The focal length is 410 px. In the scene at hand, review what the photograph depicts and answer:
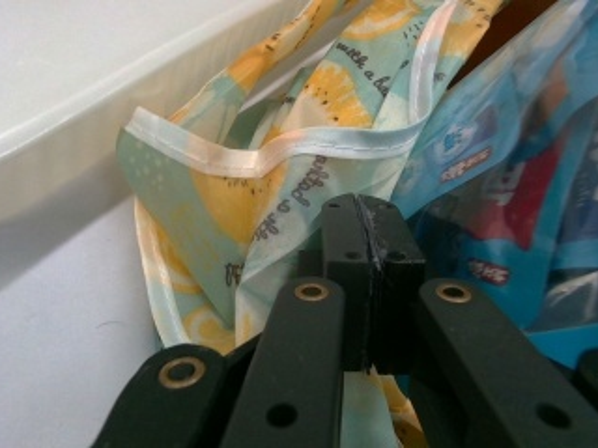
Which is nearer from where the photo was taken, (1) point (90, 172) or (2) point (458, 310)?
(2) point (458, 310)

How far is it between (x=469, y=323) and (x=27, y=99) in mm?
129

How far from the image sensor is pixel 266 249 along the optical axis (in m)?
0.087

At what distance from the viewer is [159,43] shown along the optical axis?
0.146 metres

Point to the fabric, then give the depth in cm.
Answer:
(294, 168), 8.8 cm

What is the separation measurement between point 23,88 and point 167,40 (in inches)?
2.01

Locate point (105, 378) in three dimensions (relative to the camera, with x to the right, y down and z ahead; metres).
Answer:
(-0.049, 0.039, 0.104)

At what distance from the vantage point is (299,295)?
6.7 centimetres

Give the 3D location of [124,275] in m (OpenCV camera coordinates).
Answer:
(-0.048, 0.014, 0.115)

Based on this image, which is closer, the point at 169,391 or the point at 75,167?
the point at 169,391

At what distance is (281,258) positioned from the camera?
8.7cm

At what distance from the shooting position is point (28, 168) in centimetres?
8.8

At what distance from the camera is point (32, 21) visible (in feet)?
0.421

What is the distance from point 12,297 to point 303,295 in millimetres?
79

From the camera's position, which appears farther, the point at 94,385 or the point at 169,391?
the point at 94,385

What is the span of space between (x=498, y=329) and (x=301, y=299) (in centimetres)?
3.0

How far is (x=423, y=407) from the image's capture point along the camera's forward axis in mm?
72

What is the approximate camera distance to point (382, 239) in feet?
0.258

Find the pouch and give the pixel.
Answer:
(574, 187)
